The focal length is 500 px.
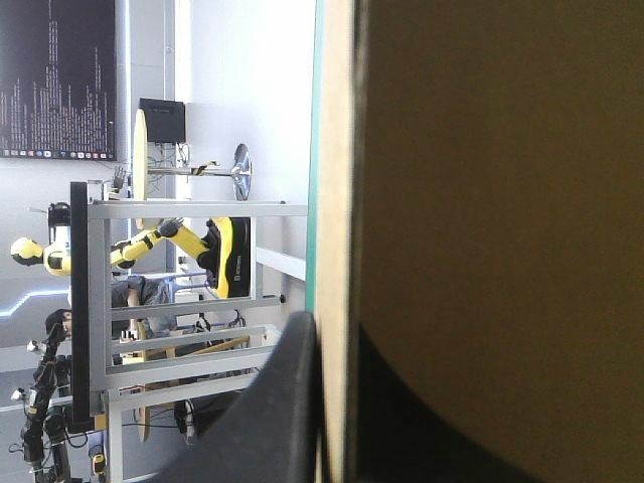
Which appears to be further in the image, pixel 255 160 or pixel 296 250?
pixel 255 160

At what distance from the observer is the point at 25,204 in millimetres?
4101

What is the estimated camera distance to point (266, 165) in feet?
8.842

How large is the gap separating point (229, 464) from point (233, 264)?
271.5 cm

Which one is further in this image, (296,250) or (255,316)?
(255,316)

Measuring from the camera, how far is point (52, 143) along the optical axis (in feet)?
13.658

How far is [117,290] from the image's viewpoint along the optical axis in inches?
126.91

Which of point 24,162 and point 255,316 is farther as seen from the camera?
point 24,162

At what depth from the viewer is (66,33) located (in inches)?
161.38

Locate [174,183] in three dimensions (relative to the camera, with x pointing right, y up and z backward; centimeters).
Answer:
(-116.0, 26.8, -403.3)

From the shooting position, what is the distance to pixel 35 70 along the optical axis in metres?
4.055

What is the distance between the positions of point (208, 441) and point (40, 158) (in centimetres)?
468.3

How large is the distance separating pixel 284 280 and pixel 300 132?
0.772 metres

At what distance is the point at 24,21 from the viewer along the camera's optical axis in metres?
3.978

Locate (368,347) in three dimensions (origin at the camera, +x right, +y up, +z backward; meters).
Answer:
(0.010, -0.025, -0.097)

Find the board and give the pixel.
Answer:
(483,201)

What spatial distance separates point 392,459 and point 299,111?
2314 millimetres

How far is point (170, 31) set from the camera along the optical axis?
436.2 centimetres
